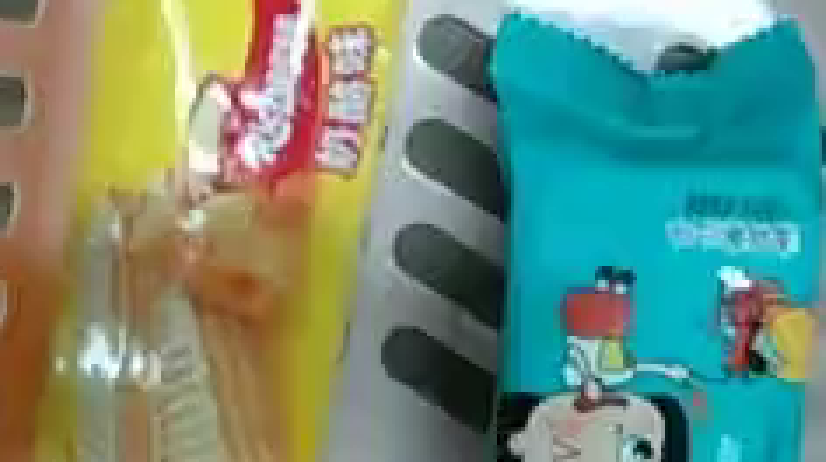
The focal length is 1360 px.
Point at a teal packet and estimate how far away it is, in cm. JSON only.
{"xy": [670, 211], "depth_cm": 20.1}
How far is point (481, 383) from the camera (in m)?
0.236
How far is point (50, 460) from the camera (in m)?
0.145
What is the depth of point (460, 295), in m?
0.236
